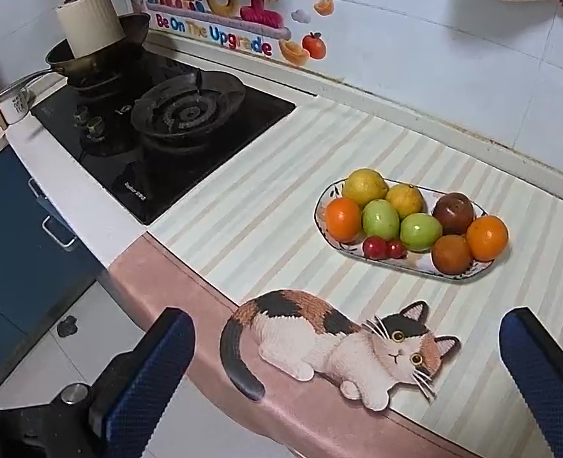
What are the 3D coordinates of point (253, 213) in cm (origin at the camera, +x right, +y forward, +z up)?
(-4.6, 63.7, 2.5)

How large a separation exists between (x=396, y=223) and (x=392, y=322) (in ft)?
0.45

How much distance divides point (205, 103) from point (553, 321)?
0.77 meters

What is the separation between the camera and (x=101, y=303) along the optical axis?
4.820 ft

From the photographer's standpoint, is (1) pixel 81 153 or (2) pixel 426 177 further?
(1) pixel 81 153

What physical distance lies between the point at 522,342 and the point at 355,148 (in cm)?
64.6

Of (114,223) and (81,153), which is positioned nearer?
(114,223)

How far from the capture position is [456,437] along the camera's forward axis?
15.01 inches

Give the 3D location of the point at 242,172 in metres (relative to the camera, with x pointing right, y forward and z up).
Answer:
(-0.070, 0.697, 0.099)

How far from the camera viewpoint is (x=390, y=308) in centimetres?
50.5

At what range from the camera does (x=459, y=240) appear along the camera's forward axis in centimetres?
48.3

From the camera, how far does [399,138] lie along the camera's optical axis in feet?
2.36

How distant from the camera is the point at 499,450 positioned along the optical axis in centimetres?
35.9

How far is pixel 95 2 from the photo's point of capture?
79.2 centimetres

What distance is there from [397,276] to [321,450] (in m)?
0.26

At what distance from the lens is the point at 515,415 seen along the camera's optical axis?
0.38 metres

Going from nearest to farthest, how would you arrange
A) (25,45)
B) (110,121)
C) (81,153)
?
(81,153) → (110,121) → (25,45)

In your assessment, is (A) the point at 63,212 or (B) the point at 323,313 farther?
(A) the point at 63,212

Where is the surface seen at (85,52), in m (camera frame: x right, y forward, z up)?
(-0.538, 0.870, 0.445)

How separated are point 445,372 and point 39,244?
1.32m

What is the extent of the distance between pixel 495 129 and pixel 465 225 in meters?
0.23

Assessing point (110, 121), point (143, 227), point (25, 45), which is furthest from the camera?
point (25, 45)

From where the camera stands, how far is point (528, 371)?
0.09 meters
